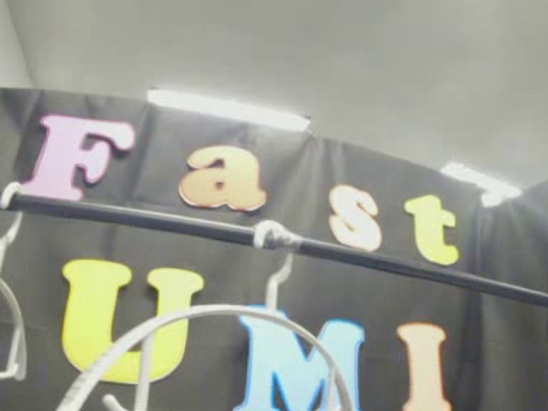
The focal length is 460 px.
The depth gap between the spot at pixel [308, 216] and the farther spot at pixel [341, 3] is 0.77m.
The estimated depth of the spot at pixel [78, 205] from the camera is 0.37m.
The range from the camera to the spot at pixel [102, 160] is 1.15m.
